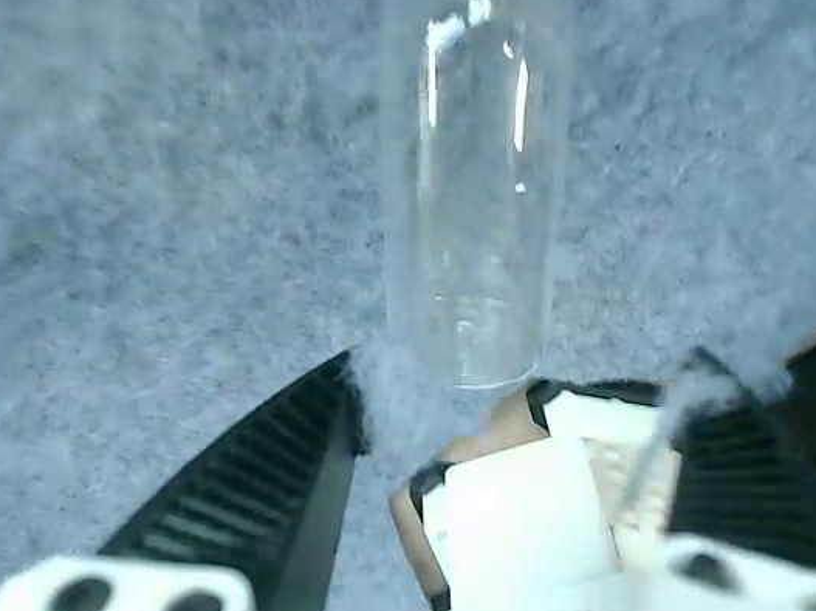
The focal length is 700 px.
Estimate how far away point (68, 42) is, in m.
0.173
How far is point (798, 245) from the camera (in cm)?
19.2
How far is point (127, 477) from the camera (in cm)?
24.3
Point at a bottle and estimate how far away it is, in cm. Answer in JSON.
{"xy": [474, 92], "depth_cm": 17.5}
